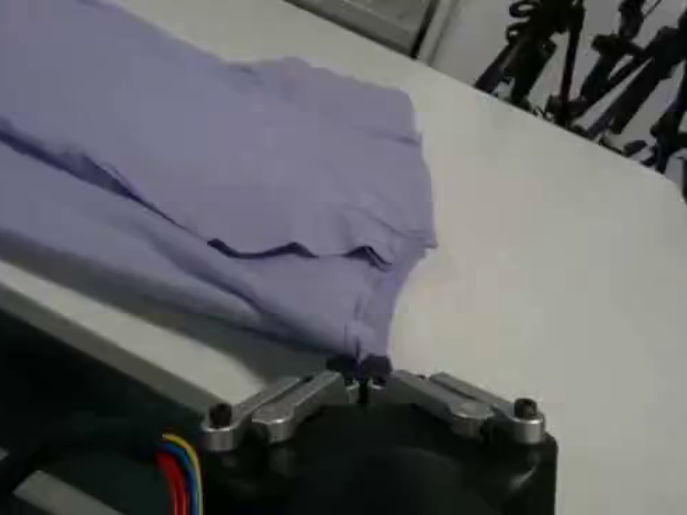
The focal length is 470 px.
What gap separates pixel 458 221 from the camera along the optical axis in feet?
1.32

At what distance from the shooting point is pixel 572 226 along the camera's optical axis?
1.508 feet

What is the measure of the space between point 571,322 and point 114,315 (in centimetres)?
31.2

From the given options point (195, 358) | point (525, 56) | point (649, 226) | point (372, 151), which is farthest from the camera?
point (525, 56)

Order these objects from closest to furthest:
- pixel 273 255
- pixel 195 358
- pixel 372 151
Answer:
1. pixel 195 358
2. pixel 273 255
3. pixel 372 151

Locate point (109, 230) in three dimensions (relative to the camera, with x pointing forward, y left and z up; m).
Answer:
(0.266, 0.134, 0.016)

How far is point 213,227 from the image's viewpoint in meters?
0.29

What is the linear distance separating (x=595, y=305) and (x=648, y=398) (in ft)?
0.27

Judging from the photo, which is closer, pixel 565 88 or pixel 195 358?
pixel 195 358

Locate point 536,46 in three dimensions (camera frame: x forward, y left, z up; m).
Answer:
(0.950, -0.397, 0.432)

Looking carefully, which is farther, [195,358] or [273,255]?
[273,255]

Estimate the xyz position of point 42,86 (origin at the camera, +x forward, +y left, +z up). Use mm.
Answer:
(352, 228, 130)

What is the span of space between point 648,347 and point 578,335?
0.216 feet

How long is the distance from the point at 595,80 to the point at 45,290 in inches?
46.01

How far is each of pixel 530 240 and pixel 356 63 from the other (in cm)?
32.6

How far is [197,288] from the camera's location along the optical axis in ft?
0.82

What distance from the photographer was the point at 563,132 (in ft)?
2.13

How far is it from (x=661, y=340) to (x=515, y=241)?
0.453ft

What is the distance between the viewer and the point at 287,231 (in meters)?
0.31

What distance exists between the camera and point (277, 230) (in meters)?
0.30

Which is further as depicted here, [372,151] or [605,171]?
[605,171]

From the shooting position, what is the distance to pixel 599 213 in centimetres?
49.9

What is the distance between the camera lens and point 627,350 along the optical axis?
1.129 ft
